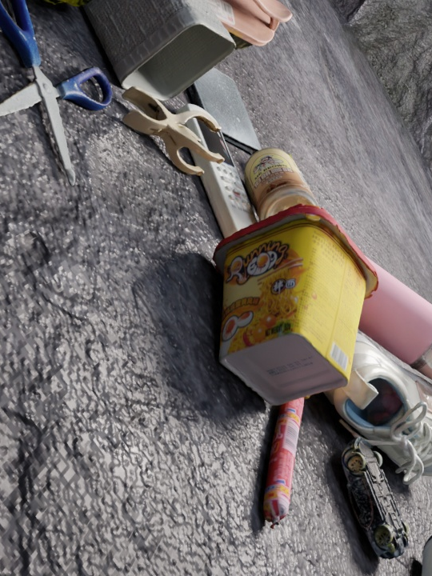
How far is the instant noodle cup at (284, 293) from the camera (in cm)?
58.6
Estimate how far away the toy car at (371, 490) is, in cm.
63.9
